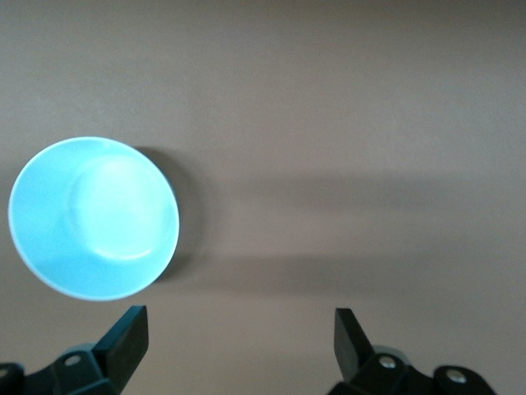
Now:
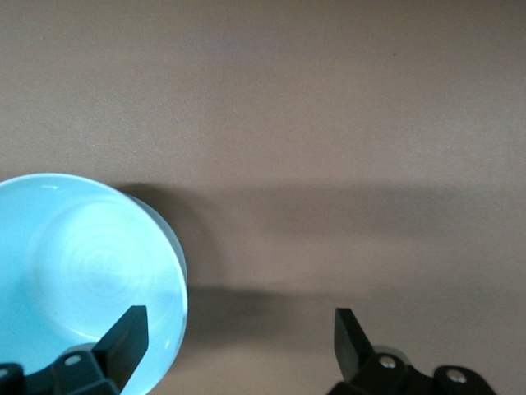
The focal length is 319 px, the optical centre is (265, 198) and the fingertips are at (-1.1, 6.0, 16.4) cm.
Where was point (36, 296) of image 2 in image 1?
[71, 229]
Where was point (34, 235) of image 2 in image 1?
[68, 185]
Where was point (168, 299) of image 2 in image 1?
[166, 226]
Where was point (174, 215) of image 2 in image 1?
[169, 169]
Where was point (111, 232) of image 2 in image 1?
[124, 181]
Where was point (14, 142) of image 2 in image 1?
[51, 118]
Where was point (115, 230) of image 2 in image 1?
[127, 179]
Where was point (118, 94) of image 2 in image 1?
[124, 82]
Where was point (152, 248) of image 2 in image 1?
[154, 193]
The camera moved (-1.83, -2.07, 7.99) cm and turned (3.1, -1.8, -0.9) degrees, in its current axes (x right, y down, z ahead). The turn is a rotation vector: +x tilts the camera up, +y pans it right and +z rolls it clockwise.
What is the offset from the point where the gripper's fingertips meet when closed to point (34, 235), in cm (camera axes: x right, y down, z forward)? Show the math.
Same point in image 1: (68, 185)
Lens distortion: small
Without the rotation = (68, 185) rotated by (-3.1, 1.8, 0.9) degrees = (82, 199)
Disparity in x = 82 - 34 = 48 px
Pixels from centre = 82 - 265 = -183 px
Depth = (focal length · move right - pixels from centre · move ahead) / disparity = (319 · (-1.83) - (-183) · 7.99) / 48 = (-583.77 - (-1462.17)) / 48 = 878.4 / 48 = 18.3 cm
Right of the camera = (x - centre x) · depth / focal length = (34 - 265) · 18.3 / 319 = -13.3 cm
Down from the camera = (y - centre y) · depth / focal length = (235 - 198) · 18.3 / 319 = 2.1 cm
From the fingertips = (right, down, depth) - fingertips = (-13.3, 2.1, 18.3) - (-1.1, 6.0, 16.4) = (-12.2, -3.9, 1.9) cm
Between the fingers? no
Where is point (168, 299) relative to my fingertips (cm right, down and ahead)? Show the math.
Same point in image 1: (166, 226)
Lens distortion: small
Without the rotation = (166, 226) rotated by (-3.1, 1.8, 0.9) degrees = (176, 242)
Disparity in y = 242 - 299 = -57 px
Pixels from centre = 242 - 198 = 44 px
Depth = (focal length · move down - pixels from centre · move ahead) / disparity = (319 · (-2.07) - 44 · 7.99) / (-57) = (-660.33 - 351.56) / (-57) = -1011.89 / (-57) = 17.8 cm
Right of the camera = (x - centre x) · depth / focal length = (168 - 265) · 17.8 / 319 = -5.4 cm
Down from the camera = (y - centre y) · depth / focal length = (299 - 198) · 17.8 / 319 = 5.6 cm
From the fingertips = (right, down, depth) - fingertips = (-5.4, 5.6, 17.8) - (-1.1, 6.0, 16.4) = (-4.3, -0.4, 1.4) cm
Between the fingers? maybe
